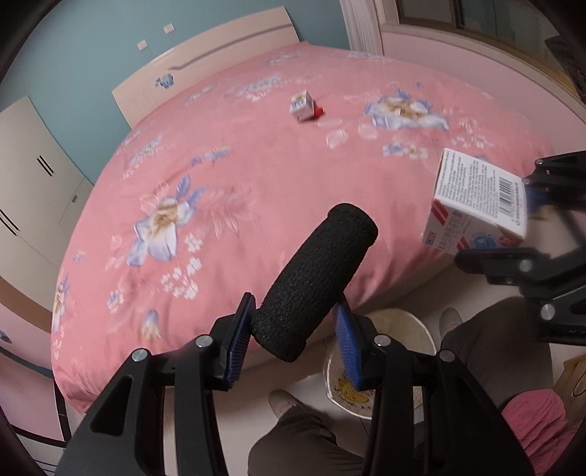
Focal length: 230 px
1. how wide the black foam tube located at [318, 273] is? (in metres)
about 0.031 meters
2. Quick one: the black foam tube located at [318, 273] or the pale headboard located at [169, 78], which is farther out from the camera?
the pale headboard
